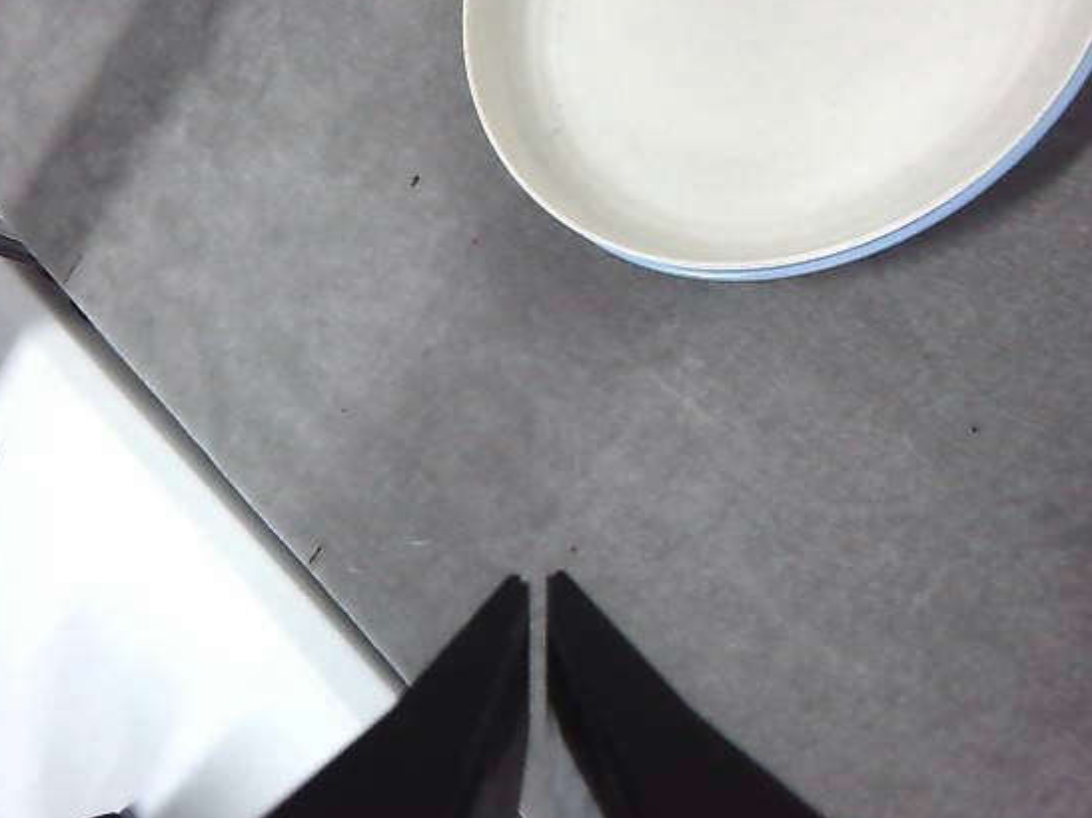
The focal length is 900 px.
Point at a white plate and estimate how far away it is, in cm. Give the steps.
Pixel: (731, 92)
Endpoints: (474, 95), (1073, 95)
Size in the image = 1073 - 474 = 599 px
True size ≈ 18.9 cm
Distance = focal length × true size / size in the image = 900 × 18.9 / 599 = 28.4 cm
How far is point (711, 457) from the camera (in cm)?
29.5
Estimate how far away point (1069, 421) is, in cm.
24.9
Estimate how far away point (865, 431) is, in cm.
27.3
